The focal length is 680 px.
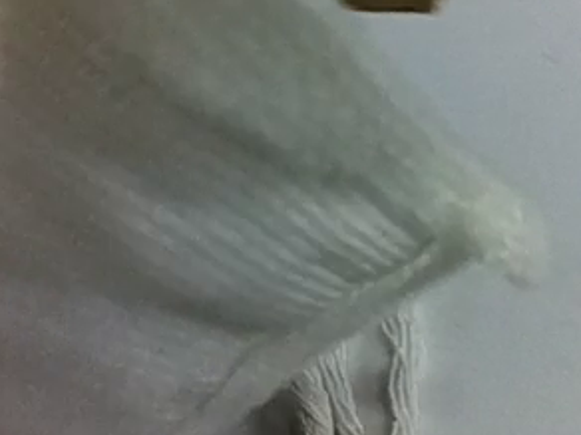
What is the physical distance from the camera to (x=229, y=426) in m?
0.113

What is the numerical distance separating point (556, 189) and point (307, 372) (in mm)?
55

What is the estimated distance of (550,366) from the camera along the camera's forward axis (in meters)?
0.103

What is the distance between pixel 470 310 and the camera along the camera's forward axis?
112 mm

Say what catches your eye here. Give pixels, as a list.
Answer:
- white tie cords (402, 400)

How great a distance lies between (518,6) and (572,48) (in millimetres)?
18

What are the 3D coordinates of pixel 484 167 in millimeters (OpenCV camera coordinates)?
(36, -9, 124)

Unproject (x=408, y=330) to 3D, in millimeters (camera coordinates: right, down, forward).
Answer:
(20, 19, 113)

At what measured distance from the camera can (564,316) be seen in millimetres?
105

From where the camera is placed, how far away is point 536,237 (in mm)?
114

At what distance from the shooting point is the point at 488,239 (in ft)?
0.382

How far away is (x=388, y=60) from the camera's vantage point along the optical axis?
0.473 feet

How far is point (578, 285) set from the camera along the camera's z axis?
0.107 metres

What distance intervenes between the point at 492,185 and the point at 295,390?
51 mm

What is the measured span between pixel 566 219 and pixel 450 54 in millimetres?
46
